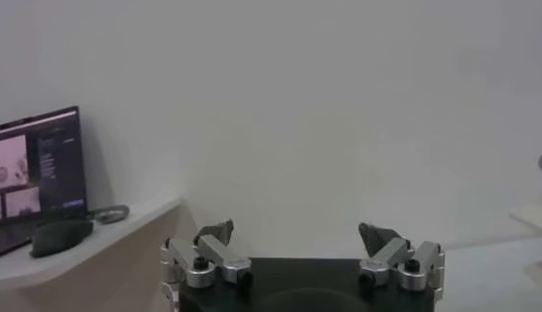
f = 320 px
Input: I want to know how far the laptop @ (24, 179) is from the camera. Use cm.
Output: I'd say 77.7 cm.
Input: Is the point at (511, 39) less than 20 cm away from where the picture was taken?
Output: Nope.
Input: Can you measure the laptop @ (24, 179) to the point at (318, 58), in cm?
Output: Around 73.4 cm, point to point.
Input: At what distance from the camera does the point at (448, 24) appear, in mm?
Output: It's about 569 mm away.
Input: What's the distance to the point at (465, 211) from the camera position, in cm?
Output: It's 60.7 cm away.
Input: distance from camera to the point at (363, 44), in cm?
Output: 60.8 cm or so.
